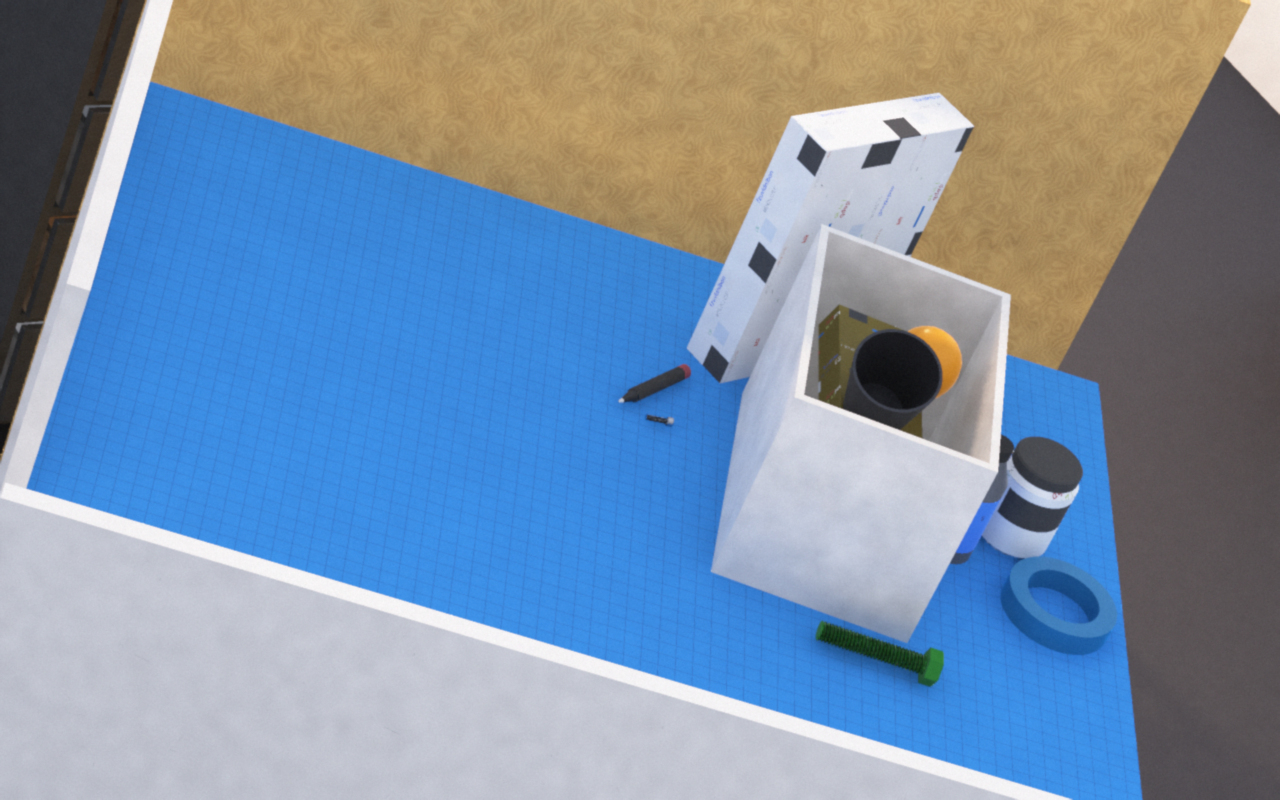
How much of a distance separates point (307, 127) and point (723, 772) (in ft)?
3.755

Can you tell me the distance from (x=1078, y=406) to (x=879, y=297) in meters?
0.387

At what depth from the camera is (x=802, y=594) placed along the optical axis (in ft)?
11.229

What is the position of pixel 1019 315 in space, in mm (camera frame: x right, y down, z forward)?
(427, -95, 4076)

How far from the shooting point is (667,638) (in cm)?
332.2

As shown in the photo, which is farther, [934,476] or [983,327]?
[983,327]

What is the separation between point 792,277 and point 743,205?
40.4cm

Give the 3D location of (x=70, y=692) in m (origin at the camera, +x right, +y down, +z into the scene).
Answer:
(-0.485, 0.249, 3.082)

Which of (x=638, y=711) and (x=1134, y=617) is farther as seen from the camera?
(x=1134, y=617)

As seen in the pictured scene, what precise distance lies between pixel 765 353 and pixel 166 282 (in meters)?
0.597

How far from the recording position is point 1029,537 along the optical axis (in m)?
3.585

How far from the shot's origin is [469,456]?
3.430 meters

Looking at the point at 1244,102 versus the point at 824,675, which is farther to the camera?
the point at 1244,102

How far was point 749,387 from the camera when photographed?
3.628 metres

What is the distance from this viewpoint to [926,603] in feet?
11.189

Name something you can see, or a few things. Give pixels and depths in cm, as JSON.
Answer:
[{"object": "jar", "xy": [1034, 497], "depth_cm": 355.5}, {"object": "bolt", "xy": [885, 652], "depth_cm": 338.4}]

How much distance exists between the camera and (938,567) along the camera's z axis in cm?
338.5

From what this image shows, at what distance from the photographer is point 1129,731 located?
3.454m
